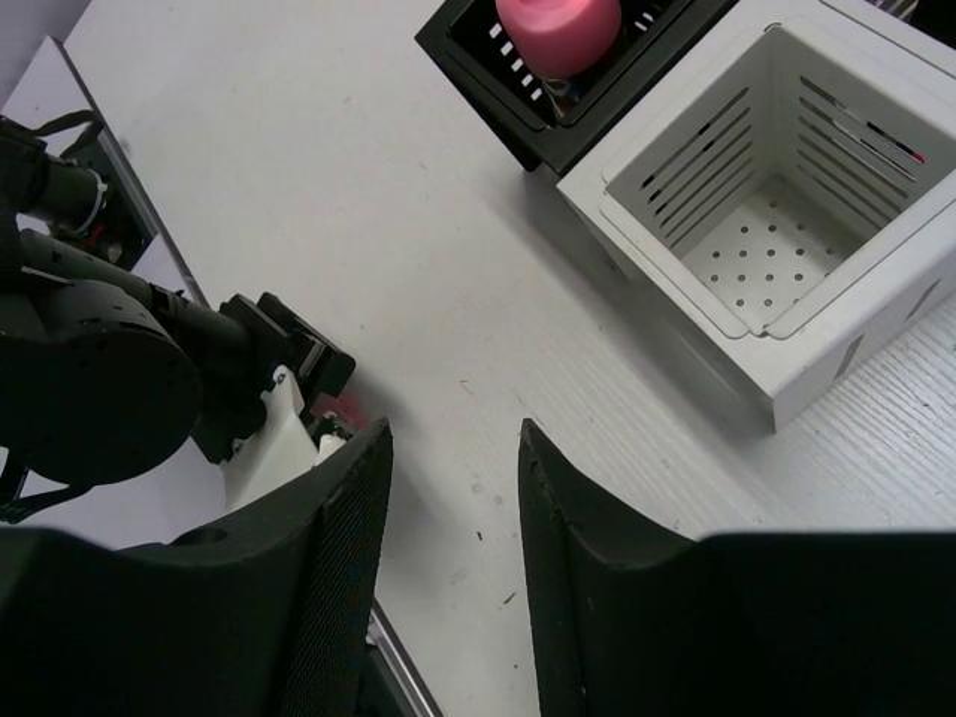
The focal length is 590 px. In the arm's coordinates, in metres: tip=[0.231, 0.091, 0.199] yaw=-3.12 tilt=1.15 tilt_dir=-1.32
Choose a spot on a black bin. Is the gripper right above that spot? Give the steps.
Black bin: at (466, 41)
Spot straight below the gripper: (621, 465)
Error right in the image ≈ -0.033 m
Error up in the image ≈ 0.181 m
Image right, in the arm's axes = (cos(yaw), sin(yaw)) = (cos(-3.12), sin(-3.12)) = (-1.000, -0.022)
Image up, in the arm's axes = (-sin(yaw), cos(yaw)) = (0.022, -1.000)
Move = error right * image right + error up * image up = -0.033 * (-1.000, -0.022) + 0.181 * (0.022, -1.000) = (0.037, -0.180) m
Target = tip + move = (0.231, 0.091) + (0.037, -0.180) = (0.268, -0.089) m
Length of the move = sqrt(0.037^2 + (-0.180)^2) = 0.184 m
Lined up (within 0.02 m)? 0.184 >= 0.02, so no
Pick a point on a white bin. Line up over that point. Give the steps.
White bin: at (774, 185)
Spot straight below the gripper: (621, 465)
Error right in the image ≈ 0.086 m
Error up in the image ≈ 0.130 m
Image right, in the arm's axes = (cos(yaw), sin(yaw)) = (cos(-3.12), sin(-3.12)) = (-1.000, -0.022)
Image up, in the arm's axes = (-sin(yaw), cos(yaw)) = (0.022, -1.000)
Move = error right * image right + error up * image up = 0.086 * (-1.000, -0.022) + 0.130 * (0.022, -1.000) = (-0.083, -0.132) m
Target = tip + move = (0.231, 0.091) + (-0.083, -0.132) = (0.148, -0.041) m
Length of the move = sqrt((-0.083)^2 + (-0.132)^2) = 0.156 m
Already lined up (within 0.02 m)? 0.156 >= 0.02, so no
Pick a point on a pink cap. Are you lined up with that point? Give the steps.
Pink cap: at (559, 36)
Spot straight below the gripper: (621, 465)
Error right in the image ≈ 0.016 m, ignoring height (the point only appears left of the landing spot because of the viewpoint)
Error up in the image ≈ 0.148 m
Image right, in the arm's axes = (cos(yaw), sin(yaw)) = (cos(-3.12), sin(-3.12)) = (-1.000, -0.022)
Image up, in the arm's axes = (-sin(yaw), cos(yaw)) = (0.022, -1.000)
Move = error right * image right + error up * image up = 0.016 * (-1.000, -0.022) + 0.148 * (0.022, -1.000) = (-0.013, -0.148) m
Target = tip + move = (0.231, 0.091) + (-0.013, -0.148) = (0.218, -0.057) m
Length of the move = sqrt((-0.013)^2 + (-0.148)^2) = 0.149 m
Lined up (within 0.02 m)? 0.149 >= 0.02, so no
